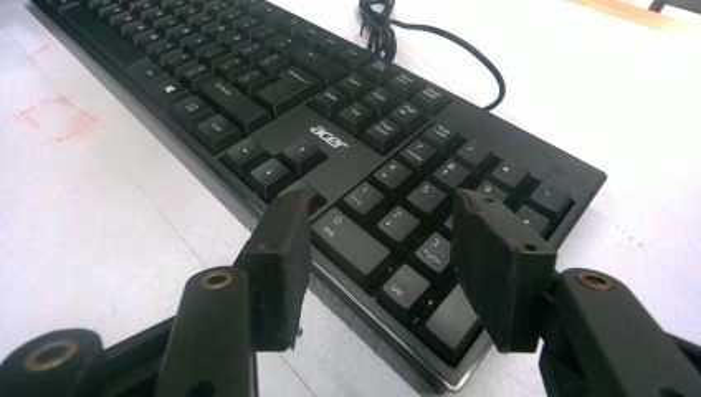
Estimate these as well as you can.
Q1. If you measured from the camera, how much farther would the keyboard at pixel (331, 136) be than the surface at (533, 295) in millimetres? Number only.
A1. 112

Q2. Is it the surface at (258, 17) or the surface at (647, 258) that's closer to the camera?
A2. surface at (647, 258)

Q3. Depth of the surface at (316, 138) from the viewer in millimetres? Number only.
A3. 182

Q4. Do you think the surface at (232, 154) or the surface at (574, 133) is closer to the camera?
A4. surface at (232, 154)

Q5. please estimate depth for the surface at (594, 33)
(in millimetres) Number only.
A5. 300

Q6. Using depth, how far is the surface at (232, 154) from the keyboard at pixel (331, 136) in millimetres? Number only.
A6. 49

